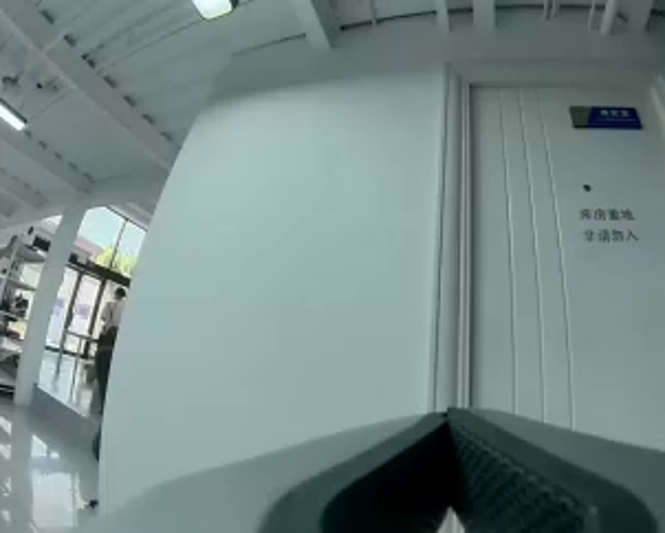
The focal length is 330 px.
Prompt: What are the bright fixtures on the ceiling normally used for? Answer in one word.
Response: Lighting

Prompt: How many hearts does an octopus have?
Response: An octopus has three hearts.

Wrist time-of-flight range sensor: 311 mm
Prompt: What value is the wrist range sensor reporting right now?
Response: The wrist range sensor is reporting 311 mm.

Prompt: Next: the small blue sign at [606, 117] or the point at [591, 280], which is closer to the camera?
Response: The point at [591, 280]

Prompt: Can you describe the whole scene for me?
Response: The view is inside a bright building with a pale wall and a panelled door that has a small sign and Chinese lettering on it. On the left, a person stands near large windows, with shelves and a shiny floor nearby. Part of a dark gripper shows along the bottom edge.

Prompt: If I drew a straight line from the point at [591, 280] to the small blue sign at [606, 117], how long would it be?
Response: About 0.75 m

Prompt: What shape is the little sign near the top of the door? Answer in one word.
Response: Rectangular

